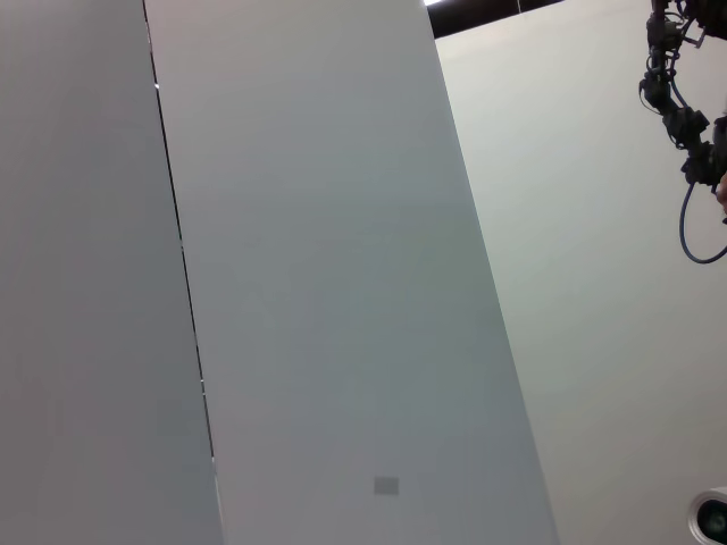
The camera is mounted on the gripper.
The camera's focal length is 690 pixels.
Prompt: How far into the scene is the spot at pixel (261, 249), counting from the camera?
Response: 903 millimeters

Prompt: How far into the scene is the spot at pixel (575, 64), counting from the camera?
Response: 2919 millimeters

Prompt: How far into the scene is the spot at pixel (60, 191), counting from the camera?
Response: 834 millimeters

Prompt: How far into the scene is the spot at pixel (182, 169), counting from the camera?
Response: 905 millimeters

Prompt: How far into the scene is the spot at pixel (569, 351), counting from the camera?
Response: 2604 millimeters

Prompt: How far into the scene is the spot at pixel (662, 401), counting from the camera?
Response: 2434 millimeters

